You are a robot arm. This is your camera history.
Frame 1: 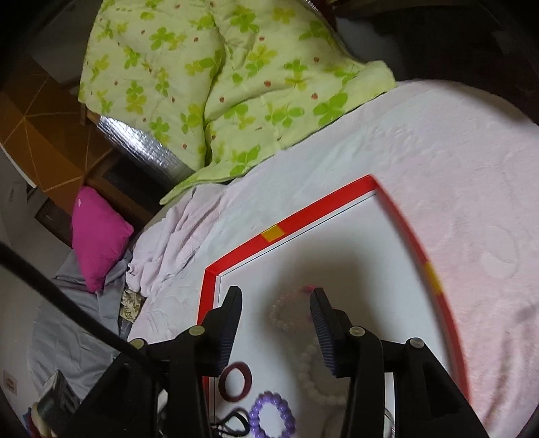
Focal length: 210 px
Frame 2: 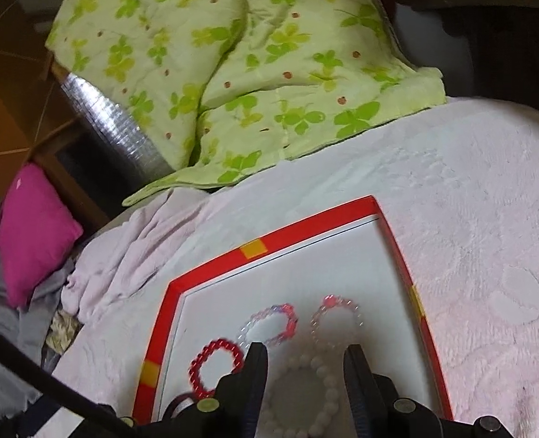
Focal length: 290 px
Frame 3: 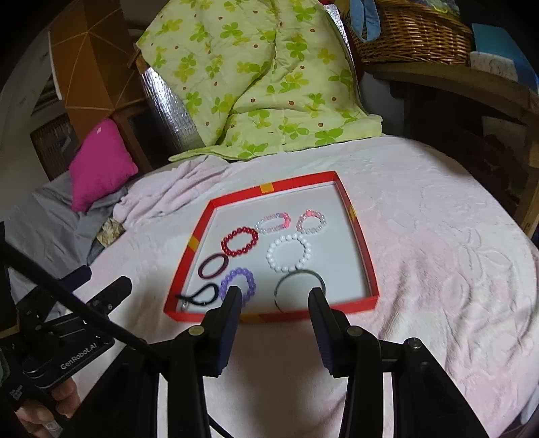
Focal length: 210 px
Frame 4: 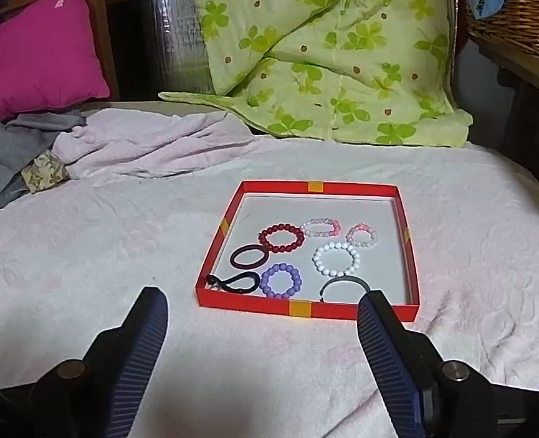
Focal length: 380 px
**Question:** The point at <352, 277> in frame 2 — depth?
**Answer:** About 23.3 cm.

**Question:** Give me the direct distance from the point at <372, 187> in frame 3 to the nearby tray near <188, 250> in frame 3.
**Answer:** ~34.9 cm

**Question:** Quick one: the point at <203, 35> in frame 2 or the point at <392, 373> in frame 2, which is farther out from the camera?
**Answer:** The point at <203, 35> in frame 2 is the more distant one.

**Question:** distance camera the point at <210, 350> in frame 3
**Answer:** I'd estimate 7.0 cm.

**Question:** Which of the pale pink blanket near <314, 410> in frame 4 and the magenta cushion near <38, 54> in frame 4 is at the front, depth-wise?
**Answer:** The pale pink blanket, it seems.

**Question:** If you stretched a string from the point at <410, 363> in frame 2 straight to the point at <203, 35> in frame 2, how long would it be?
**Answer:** Best guess: 79.2 cm.

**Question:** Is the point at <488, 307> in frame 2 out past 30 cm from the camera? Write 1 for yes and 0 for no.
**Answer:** 0

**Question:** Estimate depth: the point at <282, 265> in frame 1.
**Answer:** 24.1 cm from the camera.

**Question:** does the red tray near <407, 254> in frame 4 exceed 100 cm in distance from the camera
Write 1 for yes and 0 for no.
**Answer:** 0

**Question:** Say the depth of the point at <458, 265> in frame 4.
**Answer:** Its depth is about 49.3 cm.

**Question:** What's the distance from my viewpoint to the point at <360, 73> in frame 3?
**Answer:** It's roughly 65.1 cm from the lens.

